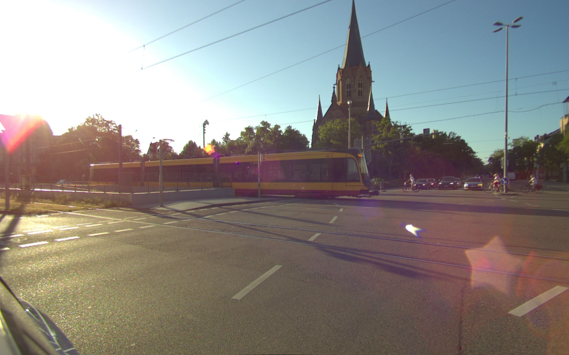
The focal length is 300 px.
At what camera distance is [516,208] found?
13.3 meters

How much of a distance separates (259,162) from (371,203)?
8.44m

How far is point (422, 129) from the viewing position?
100 ft

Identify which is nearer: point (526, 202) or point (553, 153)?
point (526, 202)

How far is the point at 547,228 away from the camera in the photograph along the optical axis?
306 inches

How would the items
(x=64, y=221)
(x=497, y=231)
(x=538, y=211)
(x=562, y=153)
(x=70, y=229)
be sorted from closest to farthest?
(x=497, y=231) → (x=70, y=229) → (x=64, y=221) → (x=538, y=211) → (x=562, y=153)

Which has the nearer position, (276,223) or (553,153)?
(276,223)

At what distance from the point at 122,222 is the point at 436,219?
10854mm

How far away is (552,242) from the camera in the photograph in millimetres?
6119

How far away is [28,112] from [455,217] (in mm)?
31977

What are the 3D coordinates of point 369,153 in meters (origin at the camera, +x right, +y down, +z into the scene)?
(5.83, -1.47, 19.18)

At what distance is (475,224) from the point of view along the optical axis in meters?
8.39

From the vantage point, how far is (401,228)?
8.18 m

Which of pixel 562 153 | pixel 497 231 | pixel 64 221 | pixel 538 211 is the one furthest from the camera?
pixel 562 153

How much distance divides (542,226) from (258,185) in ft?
56.7

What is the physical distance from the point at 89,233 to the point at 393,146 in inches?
2011

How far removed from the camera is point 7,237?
8.03m

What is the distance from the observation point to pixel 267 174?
996 inches

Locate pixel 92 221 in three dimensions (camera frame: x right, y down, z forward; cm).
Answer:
(-678, 159, 1065)

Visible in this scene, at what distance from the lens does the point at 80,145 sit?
79.6m

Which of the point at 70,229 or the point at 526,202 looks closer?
the point at 70,229

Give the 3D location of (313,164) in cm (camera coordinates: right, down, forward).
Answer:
(231, -80, 2023)

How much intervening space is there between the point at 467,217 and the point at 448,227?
2.40 metres
